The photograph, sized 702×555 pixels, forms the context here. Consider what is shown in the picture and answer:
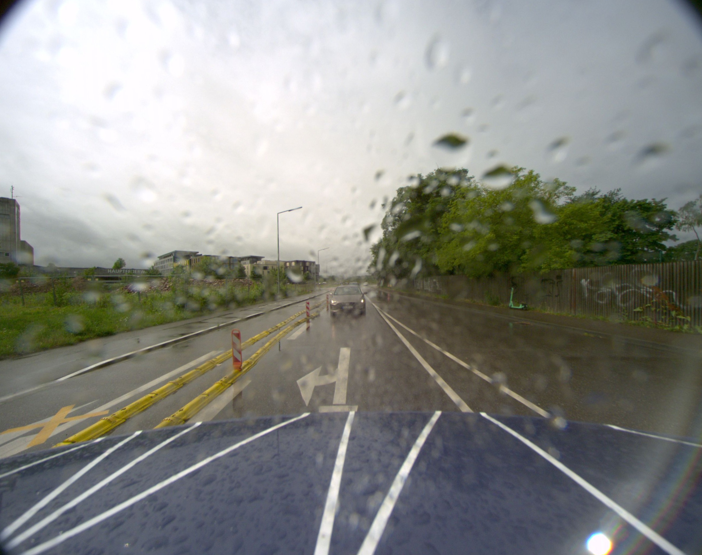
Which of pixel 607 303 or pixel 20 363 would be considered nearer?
pixel 20 363

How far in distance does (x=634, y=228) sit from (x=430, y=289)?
42839 mm

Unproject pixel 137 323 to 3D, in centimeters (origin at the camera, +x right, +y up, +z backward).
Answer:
(-784, -169, -938)

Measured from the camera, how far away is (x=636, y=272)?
8570 mm

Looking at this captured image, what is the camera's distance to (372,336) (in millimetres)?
7883

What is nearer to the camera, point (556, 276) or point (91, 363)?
point (91, 363)

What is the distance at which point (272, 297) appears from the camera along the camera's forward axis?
2382cm

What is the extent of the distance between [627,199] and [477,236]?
165 ft

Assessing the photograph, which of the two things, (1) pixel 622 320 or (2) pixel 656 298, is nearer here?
(2) pixel 656 298

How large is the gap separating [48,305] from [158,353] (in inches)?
655

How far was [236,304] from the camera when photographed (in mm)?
16854

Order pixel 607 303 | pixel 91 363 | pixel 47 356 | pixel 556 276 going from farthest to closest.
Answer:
pixel 556 276 → pixel 607 303 → pixel 47 356 → pixel 91 363

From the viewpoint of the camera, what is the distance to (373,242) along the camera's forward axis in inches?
2567

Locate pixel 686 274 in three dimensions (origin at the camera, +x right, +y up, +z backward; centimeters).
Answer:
(971, 8, -734)

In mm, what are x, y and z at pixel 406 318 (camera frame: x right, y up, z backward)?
(2598, -1910, -11925)

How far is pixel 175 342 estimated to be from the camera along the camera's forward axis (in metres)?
7.44

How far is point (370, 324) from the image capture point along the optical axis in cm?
1004

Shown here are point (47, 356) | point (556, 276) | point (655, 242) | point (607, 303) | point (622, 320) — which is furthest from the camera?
point (655, 242)

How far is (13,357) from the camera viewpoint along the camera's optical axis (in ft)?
18.5

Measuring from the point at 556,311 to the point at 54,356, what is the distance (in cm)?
1746

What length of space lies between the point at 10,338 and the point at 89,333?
4.79 ft

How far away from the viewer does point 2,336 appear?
6667mm

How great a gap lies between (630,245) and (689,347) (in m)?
53.8
